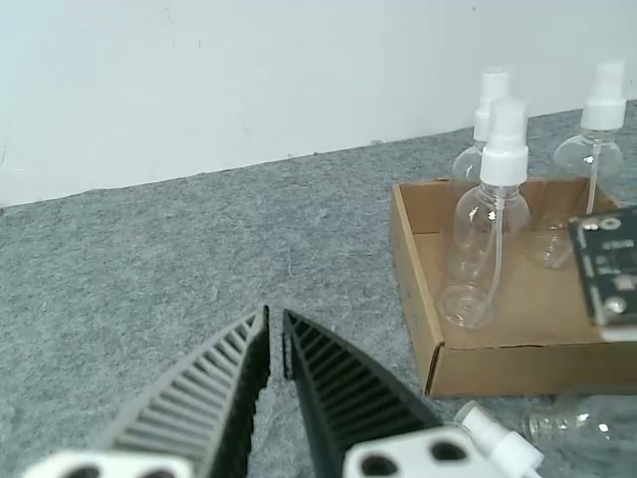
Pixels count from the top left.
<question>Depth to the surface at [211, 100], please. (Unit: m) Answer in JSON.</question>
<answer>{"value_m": 0.540}</answer>
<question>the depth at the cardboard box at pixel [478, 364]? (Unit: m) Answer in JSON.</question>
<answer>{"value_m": 0.262}</answer>
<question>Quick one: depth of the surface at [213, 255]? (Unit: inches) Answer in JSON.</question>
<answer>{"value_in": 16.9}</answer>
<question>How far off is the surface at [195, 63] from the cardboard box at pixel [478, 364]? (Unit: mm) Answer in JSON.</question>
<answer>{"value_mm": 440}</answer>
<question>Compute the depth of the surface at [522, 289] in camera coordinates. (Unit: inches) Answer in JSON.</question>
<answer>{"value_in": 14.0}</answer>
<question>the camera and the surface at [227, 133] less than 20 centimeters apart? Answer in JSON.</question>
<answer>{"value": false}</answer>
